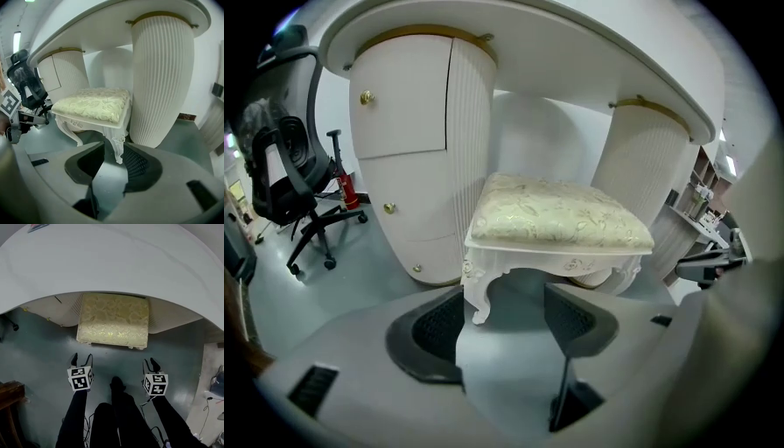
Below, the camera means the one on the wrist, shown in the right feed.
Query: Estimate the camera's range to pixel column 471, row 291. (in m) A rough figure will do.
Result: About 0.21 metres.
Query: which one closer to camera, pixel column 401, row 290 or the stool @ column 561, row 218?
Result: The stool @ column 561, row 218.
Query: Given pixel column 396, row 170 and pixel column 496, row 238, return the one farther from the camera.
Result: Pixel column 396, row 170.
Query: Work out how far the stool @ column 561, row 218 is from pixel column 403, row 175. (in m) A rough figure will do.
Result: About 0.28 metres.
